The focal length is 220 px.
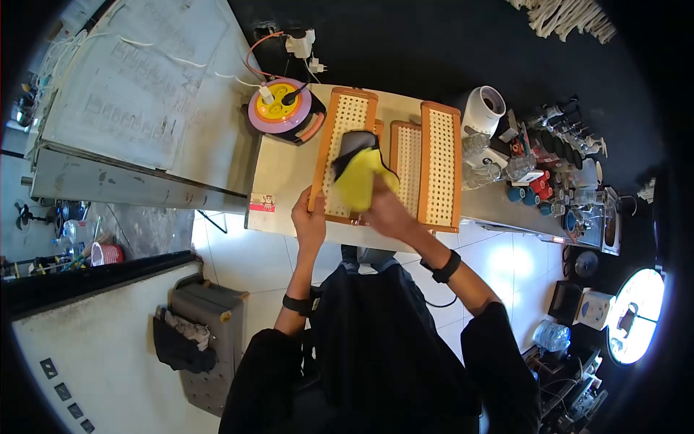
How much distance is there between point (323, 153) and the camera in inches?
17.61

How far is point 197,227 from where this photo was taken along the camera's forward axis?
1.484 meters

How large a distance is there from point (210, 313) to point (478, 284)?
4.172 feet

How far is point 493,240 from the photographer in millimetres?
1480

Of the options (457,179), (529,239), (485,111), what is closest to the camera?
(457,179)

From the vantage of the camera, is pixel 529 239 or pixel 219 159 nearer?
pixel 219 159

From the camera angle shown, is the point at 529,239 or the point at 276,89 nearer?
the point at 276,89

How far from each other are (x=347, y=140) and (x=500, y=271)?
186.5cm

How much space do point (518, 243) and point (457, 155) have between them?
173.2 centimetres

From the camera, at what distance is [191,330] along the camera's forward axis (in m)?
0.922

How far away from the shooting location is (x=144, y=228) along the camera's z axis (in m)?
1.467

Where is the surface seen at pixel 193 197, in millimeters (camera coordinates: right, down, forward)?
(-347, -50, 467)

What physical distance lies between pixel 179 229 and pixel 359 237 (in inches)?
62.09

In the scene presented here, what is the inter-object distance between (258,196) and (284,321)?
0.370 metres

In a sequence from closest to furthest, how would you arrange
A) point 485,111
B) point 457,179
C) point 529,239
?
point 457,179, point 485,111, point 529,239

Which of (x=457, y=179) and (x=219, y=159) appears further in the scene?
(x=219, y=159)

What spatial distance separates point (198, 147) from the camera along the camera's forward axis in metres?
0.438

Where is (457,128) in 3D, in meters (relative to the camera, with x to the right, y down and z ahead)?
(0.300, -0.216, 0.448)

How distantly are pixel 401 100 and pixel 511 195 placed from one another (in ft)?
1.944

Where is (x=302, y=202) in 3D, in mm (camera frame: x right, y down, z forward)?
(-61, -28, 430)

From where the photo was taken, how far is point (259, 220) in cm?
61.7

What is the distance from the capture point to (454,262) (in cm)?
35.0

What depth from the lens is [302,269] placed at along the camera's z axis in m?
0.409
